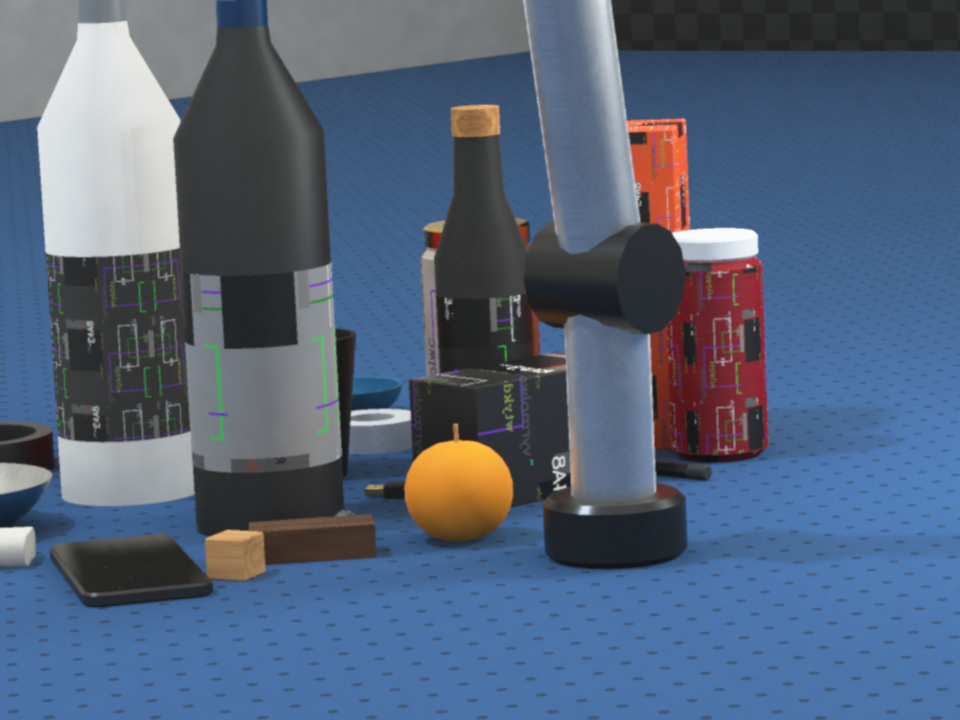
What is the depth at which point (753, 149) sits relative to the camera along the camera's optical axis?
13.990ft

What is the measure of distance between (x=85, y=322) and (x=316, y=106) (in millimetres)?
3131

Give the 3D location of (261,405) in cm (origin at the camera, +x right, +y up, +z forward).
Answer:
(-12.6, -2.6, 202.7)

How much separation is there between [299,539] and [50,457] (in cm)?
38.1

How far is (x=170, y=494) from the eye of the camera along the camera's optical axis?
2.174 meters

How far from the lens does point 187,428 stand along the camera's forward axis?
2182 mm

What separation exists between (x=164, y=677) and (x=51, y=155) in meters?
0.526

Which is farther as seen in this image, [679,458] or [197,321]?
[679,458]

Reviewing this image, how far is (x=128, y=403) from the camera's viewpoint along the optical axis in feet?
7.073

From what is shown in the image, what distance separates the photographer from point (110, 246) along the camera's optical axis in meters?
2.141

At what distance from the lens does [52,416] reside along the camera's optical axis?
251.7cm

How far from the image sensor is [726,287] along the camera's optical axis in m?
2.192

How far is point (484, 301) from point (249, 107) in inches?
9.25

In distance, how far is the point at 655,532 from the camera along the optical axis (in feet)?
6.278

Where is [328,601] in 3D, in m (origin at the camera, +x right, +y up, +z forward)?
(-0.081, -0.128, 1.868)

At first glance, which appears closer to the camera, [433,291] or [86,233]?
[86,233]

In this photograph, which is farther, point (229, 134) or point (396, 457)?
point (396, 457)
